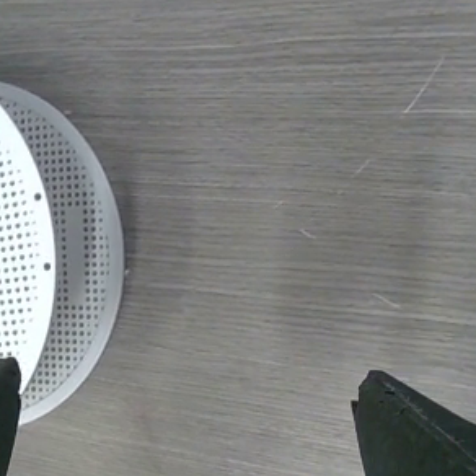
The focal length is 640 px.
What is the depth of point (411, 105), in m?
0.279
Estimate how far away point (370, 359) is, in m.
0.294
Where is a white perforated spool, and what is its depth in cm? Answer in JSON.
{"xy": [87, 225], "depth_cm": 33.2}
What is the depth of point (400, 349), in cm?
28.9
